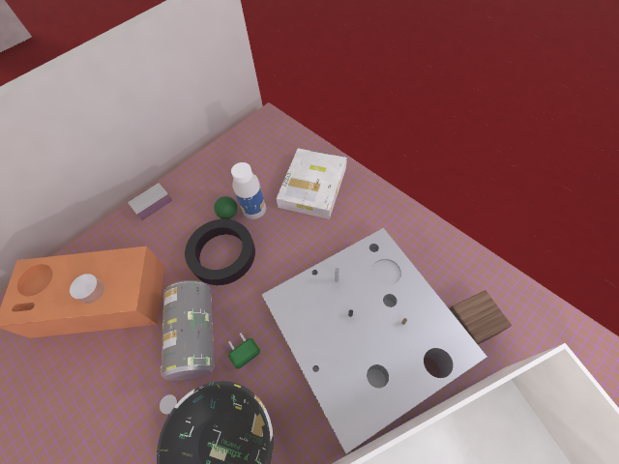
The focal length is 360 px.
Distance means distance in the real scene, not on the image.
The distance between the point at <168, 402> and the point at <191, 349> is 9 cm.
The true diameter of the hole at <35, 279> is 5 cm.
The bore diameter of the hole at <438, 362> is 3 cm.
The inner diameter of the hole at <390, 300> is 2 cm.
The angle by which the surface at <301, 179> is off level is 0 deg.
